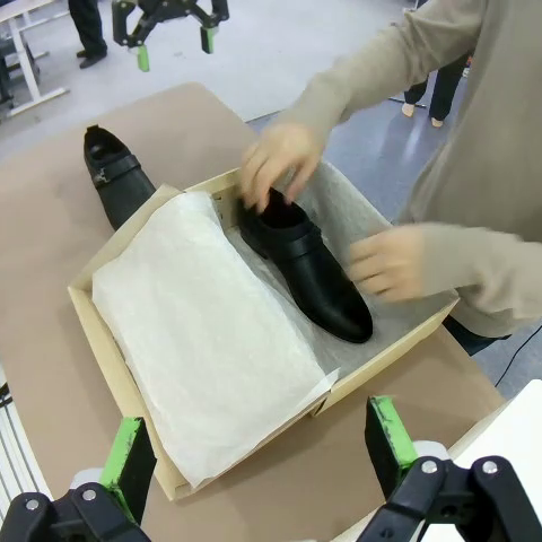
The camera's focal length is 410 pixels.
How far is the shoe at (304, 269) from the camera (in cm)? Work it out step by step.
Real size ≈ 7.3 cm
Opposite edges: (286, 284), (328, 250)
Apparent size = √((328 − 286)² + (284 − 250)²) = 54 px
Distance from the camera = focal length × real size / apparent size = 410 × 7.3 / 54 = 55.4 cm
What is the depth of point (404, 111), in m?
2.46
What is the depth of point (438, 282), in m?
0.41
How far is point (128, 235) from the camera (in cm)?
55.8
